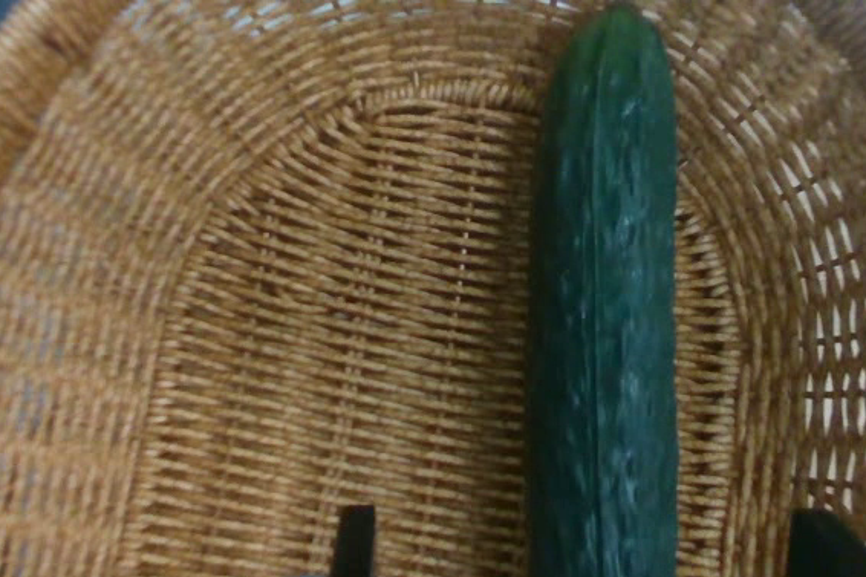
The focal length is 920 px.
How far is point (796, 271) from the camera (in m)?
0.253
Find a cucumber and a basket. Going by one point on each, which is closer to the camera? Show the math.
Cucumber: pixel (600, 412), depth ≈ 22.5 cm
Basket: pixel (230, 222), depth ≈ 28.3 cm
Comparison: 22.5 < 28.3
Answer: cucumber
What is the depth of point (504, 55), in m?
0.279
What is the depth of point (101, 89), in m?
0.257
